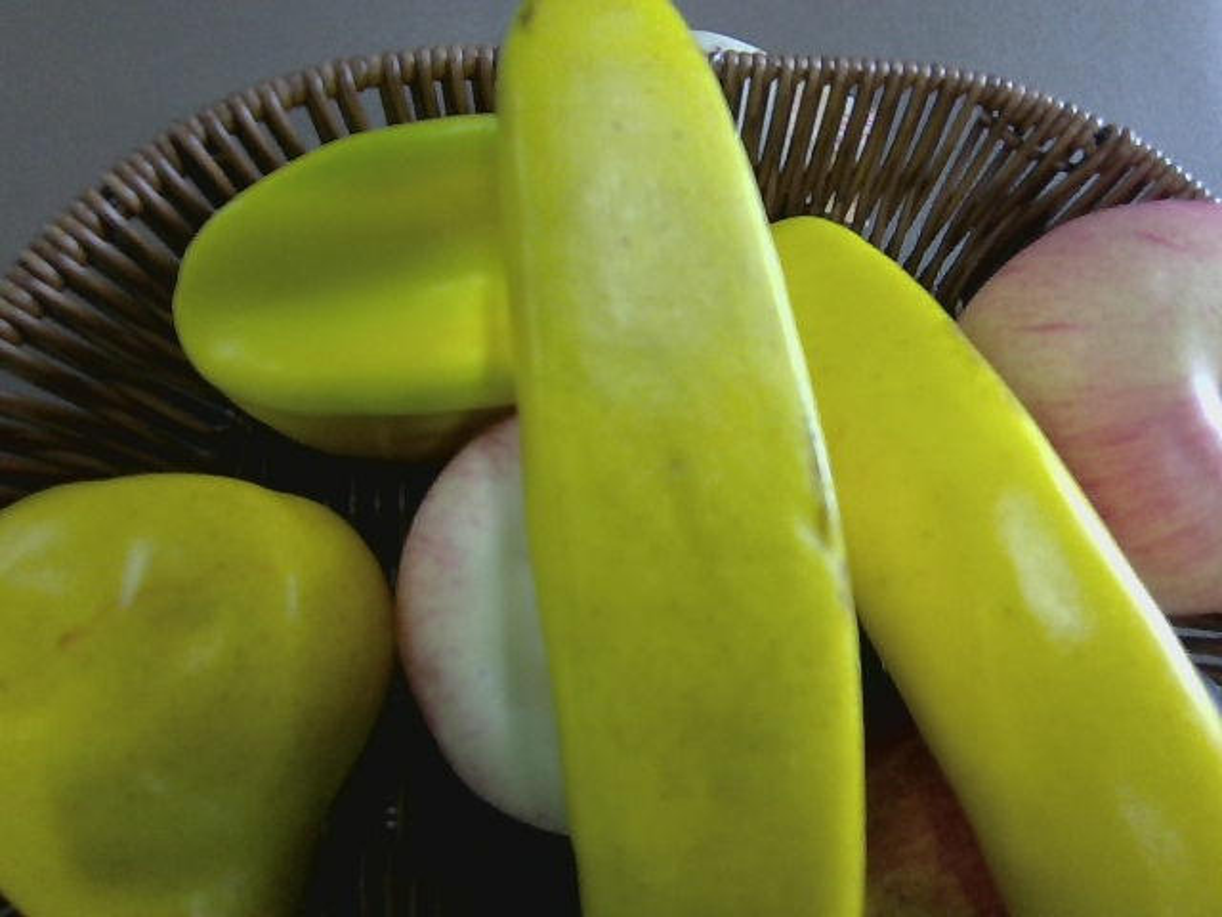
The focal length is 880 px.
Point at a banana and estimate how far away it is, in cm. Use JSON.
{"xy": [684, 524], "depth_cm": 10.2}
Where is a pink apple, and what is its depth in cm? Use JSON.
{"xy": [1096, 323], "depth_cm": 15.5}
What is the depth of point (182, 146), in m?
0.17
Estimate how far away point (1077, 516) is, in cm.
13.0
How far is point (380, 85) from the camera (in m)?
0.18
